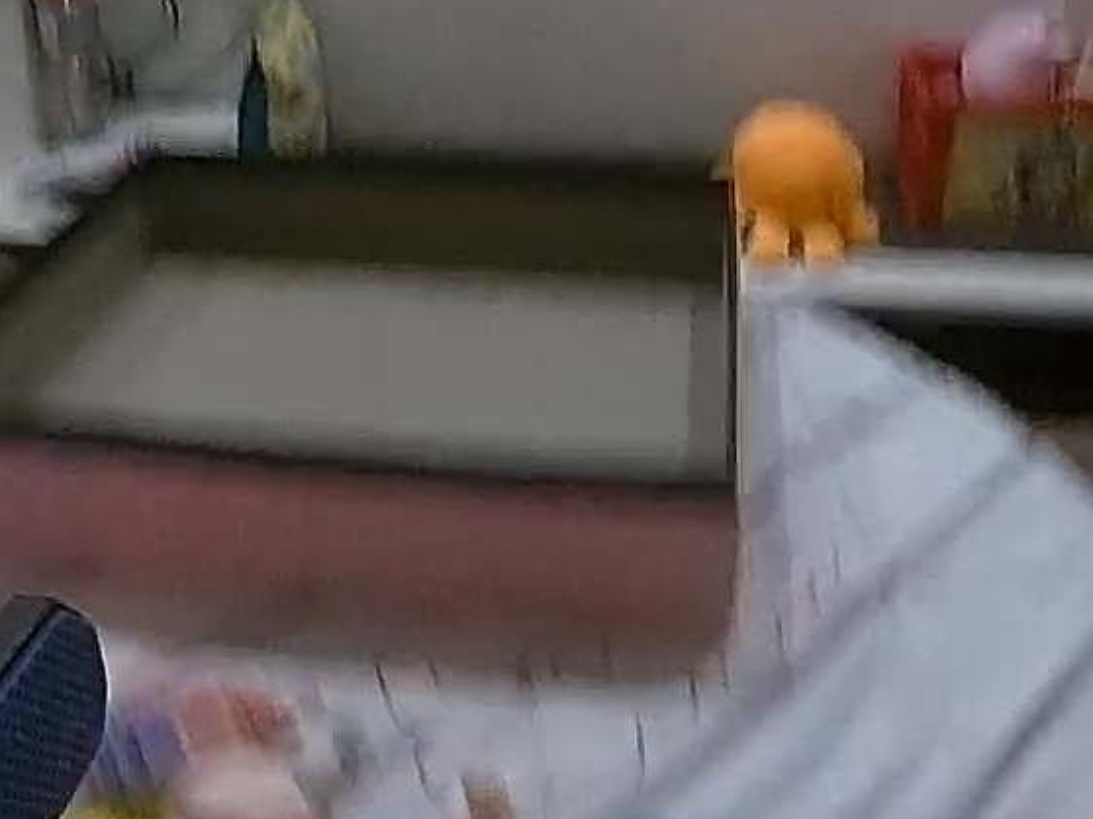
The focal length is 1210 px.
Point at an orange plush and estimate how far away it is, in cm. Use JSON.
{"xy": [794, 169], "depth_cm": 123.3}
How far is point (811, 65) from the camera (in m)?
1.480
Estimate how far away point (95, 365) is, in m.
0.465
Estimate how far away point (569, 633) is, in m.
0.343
